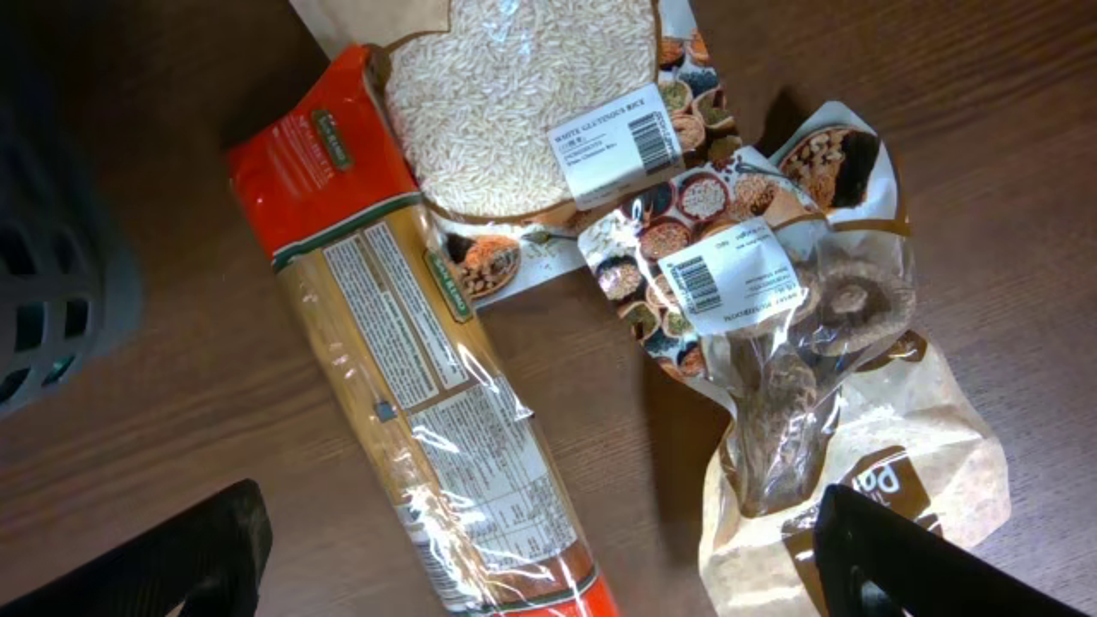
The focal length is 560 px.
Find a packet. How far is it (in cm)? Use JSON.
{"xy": [352, 240], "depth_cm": 22.3}
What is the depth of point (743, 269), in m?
0.223
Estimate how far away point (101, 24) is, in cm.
26.6
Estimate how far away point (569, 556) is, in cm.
23.8
